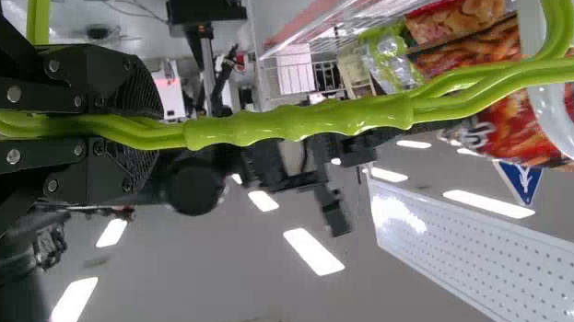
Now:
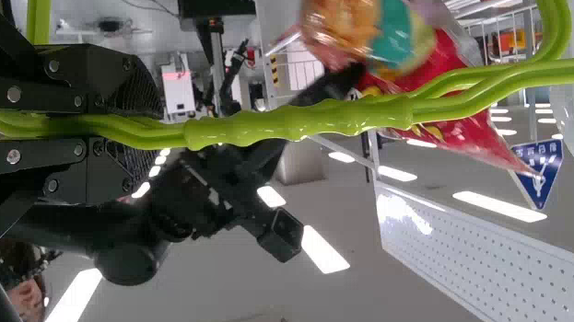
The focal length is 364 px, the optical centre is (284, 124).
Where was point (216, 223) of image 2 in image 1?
moved
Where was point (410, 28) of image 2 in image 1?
moved
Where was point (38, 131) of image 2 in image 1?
on the gripper
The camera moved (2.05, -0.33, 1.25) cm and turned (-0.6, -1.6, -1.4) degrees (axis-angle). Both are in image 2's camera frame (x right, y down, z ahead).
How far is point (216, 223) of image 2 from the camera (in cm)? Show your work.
In image 1: it moved, so can't triangulate
Estimated depth ~ 38.5 cm
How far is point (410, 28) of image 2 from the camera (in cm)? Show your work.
In image 1: it moved, so can't triangulate
Estimated depth ~ 26.4 cm
